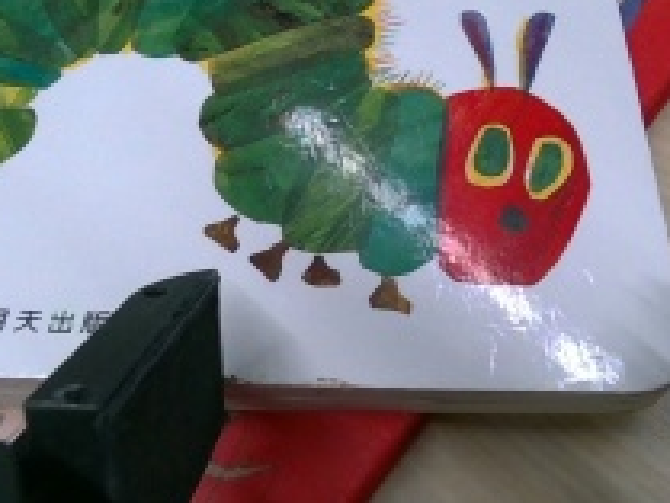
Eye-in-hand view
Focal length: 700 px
What's the camera depth reading for the white caterpillar book at (184, 152)? Report lengths in cm. Return JSON.
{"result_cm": 11.1}
Camera distance of the point at (495, 251)? Report lengths in cm. Return JSON.
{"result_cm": 9.7}
Please report the distance between the lens and the point at (309, 251). Report lengths in cm. Return JSON.
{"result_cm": 9.9}
Need the farther of the point at (136, 440) and the point at (524, 302) from the camera. Return JSON.
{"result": "point at (524, 302)"}
What distance separates the point at (133, 187) from the camera? Report lengths in cm. Return JSON.
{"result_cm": 10.6}
what depth is the point at (242, 482) at
Report lengths in cm. Return JSON.
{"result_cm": 10.7}
Camera distance of the point at (322, 136)? Report lengths in cm. Return JSON.
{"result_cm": 11.2}
How far do you reckon the point at (242, 482) is from the white caterpillar book at (184, 152)? Report lengths in cm. Return JSON.
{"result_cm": 5.2}
